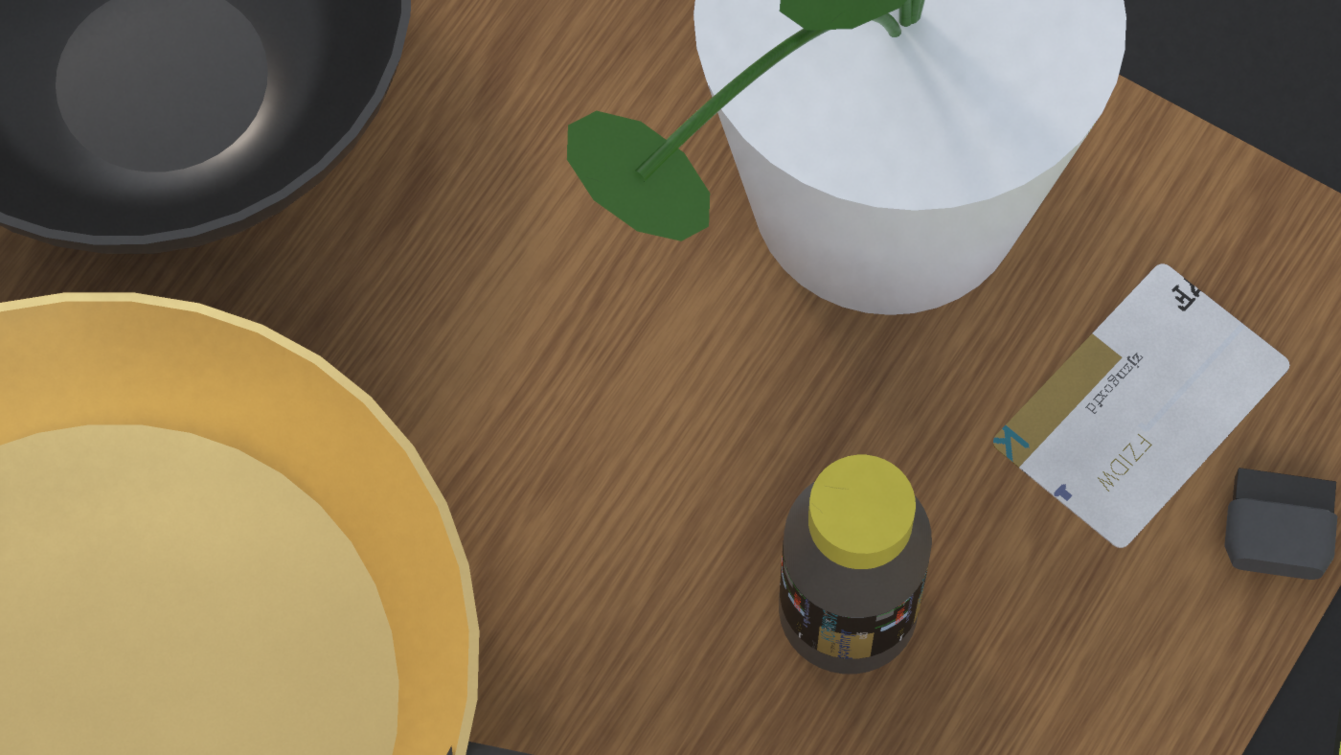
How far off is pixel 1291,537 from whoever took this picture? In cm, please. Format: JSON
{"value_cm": 97.9}
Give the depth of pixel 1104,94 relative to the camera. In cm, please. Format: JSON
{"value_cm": 92.5}
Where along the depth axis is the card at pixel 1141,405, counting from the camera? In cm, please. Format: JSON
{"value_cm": 100.9}
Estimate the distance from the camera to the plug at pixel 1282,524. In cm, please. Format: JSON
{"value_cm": 98.1}
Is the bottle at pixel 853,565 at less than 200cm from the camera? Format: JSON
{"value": true}
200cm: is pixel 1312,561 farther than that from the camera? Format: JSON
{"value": false}
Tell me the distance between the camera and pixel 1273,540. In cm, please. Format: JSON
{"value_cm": 97.8}
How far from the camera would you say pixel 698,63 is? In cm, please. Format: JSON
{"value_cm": 106.0}
